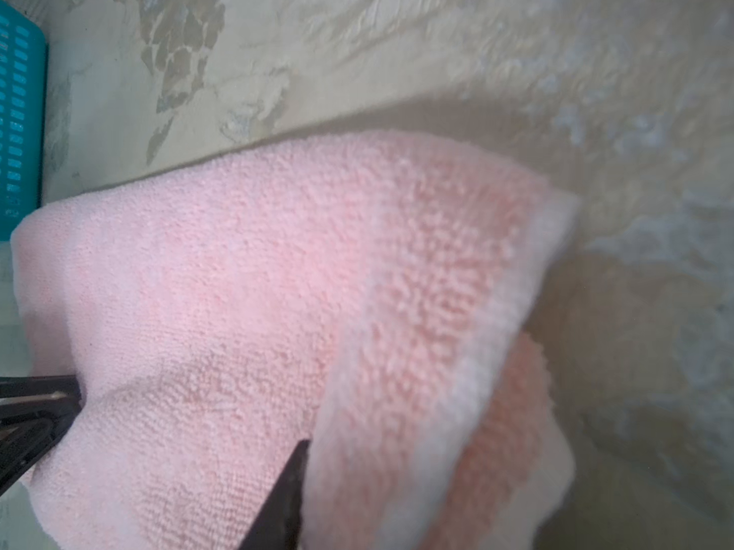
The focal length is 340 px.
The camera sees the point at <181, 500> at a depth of 0.123 m.
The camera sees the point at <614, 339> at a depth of 0.075 m.
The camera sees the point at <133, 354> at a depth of 0.158 m.
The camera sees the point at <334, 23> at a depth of 0.121 m.
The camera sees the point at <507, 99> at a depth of 0.088 m.
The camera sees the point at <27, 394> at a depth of 0.195 m.
